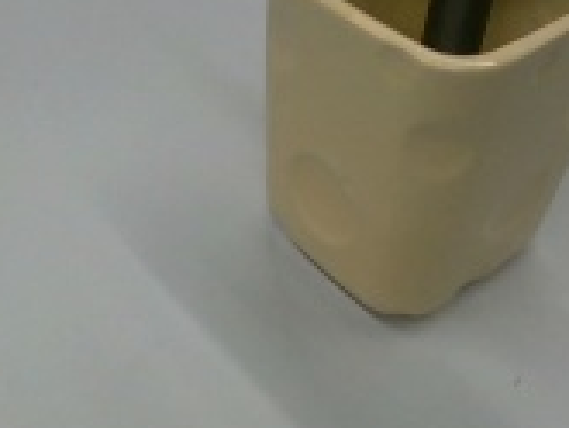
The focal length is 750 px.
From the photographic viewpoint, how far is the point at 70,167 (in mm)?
316

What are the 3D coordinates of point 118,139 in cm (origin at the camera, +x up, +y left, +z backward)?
(3.2, 7.3, -32.9)

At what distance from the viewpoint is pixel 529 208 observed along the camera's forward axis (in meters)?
0.256

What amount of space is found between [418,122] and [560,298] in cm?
11.2

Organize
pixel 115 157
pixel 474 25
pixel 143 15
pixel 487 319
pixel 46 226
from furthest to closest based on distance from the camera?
pixel 143 15 > pixel 115 157 > pixel 46 226 > pixel 487 319 > pixel 474 25

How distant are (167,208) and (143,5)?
150 mm

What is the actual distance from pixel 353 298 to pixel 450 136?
0.295 ft

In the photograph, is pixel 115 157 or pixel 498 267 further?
pixel 115 157

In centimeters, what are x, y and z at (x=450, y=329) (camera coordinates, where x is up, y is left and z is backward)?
(-4.1, -5.7, -26.4)

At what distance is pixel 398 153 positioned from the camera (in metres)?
0.207

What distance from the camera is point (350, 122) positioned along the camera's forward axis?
0.714 ft

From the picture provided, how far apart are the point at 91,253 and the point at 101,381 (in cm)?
5.8

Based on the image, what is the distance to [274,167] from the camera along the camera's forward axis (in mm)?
264

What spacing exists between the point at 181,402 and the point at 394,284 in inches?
3.14

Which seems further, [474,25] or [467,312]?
[467,312]

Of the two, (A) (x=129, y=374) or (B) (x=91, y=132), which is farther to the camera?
(B) (x=91, y=132)

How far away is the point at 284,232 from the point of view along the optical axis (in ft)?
0.961

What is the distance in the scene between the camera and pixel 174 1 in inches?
15.88

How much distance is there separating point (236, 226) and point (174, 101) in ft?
0.271

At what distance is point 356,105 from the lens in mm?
211

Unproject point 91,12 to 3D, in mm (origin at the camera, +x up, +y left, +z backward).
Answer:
(106, 102, -397)

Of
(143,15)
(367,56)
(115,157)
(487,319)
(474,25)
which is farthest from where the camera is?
(143,15)

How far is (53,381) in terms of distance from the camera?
0.245 m
